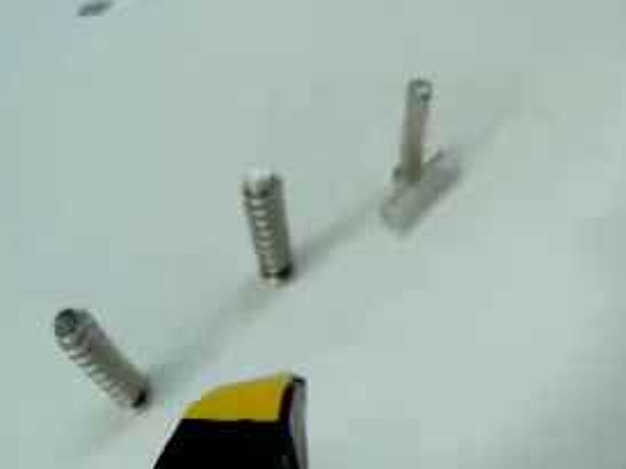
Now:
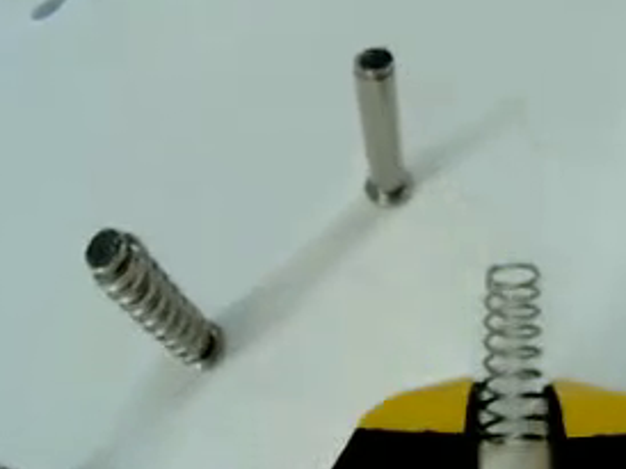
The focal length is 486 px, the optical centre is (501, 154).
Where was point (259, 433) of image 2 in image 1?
[323, 324]
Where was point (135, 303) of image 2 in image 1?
[265, 216]
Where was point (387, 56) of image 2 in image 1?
[427, 85]
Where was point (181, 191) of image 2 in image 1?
[253, 166]
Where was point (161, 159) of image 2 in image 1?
[232, 142]
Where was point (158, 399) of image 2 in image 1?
[242, 304]
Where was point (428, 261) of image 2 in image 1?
[438, 221]
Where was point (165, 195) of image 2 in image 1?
[239, 168]
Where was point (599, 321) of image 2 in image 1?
[551, 264]
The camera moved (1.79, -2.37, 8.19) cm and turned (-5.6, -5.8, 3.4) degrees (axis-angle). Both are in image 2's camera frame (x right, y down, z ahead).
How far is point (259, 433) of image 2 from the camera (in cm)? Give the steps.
Same point in image 1: (323, 324)
Lens distortion: too large to triangulate
Depth by eye: about 10.6 cm
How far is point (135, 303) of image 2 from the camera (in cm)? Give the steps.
Same point in image 1: (265, 216)
Lens distortion: too large to triangulate
Depth by eye: about 8.5 cm
